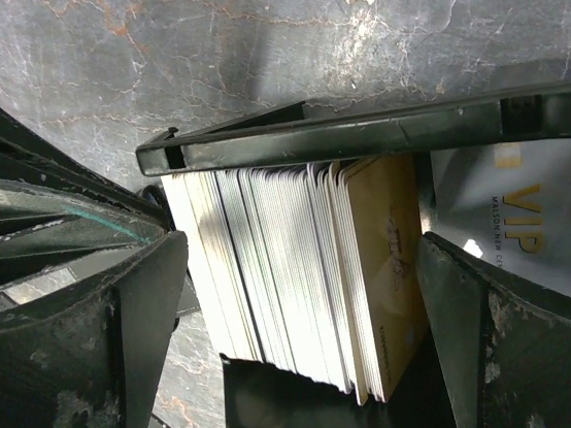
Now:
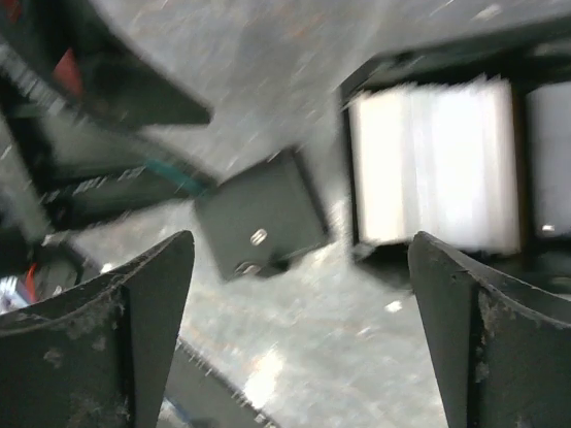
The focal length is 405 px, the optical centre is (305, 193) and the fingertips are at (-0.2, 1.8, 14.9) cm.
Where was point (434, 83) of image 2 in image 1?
[246, 170]
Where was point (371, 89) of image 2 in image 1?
[172, 173]
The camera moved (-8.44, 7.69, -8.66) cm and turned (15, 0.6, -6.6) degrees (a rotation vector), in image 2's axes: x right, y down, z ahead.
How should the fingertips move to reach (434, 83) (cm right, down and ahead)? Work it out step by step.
Match in image 1: (246, 170)
Lens distortion: small
With the camera's turn undone = (246, 170) rotated by (-15, -0.6, 6.6) degrees = (237, 270)
Parallax in x = 237 − 434 = -197 px
Pixels from centre = 237 − 305 = -68 px
Depth = (focal length × move right − pixels from centre × move ahead) ÷ parallax = (405 × (-8.44) − (-68) × (-8.66)) ÷ (-197) = (-3418.2 − 588.88) ÷ (-197) = -4007.08 ÷ (-197) = 20.3 cm
Right of the camera = (x − centre x) × depth ÷ focal length = (434 − 305) × 20.3 ÷ 405 = 6.5 cm
Down from the camera = (y − centre y) × depth ÷ focal length = (83 − 193) × 20.3 ÷ 405 = -5.5 cm
From the fingertips = (right, down, depth) − fingertips = (6.5, -5.5, 20.3) − (-0.2, 1.8, 14.9) = (6.7, -7.3, 5.4) cm
Between the fingers? no
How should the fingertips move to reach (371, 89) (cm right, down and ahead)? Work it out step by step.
Match in image 1: (172, 173)
Lens distortion: small
With the camera's turn undone = (172, 173) rotated by (-15, -0.6, 6.6) degrees = (162, 264)
Parallax in x = 162 − 371 = -209 px
Pixels from centre = 162 − 305 = -143 px
Depth = (focal length × move right − pixels from centre × move ahead) ÷ parallax = (405 × (-8.44) − (-143) × (-8.66)) ÷ (-209) = (-3418.2 − 1238.38) ÷ (-209) = -4656.58 ÷ (-209) = 22.3 cm
Right of the camera = (x − centre x) × depth ÷ focal length = (371 − 305) × 22.3 ÷ 405 = 3.6 cm
Down from the camera = (y − centre y) × depth ÷ focal length = (89 − 193) × 22.3 ÷ 405 = -5.7 cm
From the fingertips = (right, down, depth) − fingertips = (3.6, -5.7, 22.3) − (-0.2, 1.8, 14.9) = (3.8, -7.5, 7.4) cm
Between the fingers? no
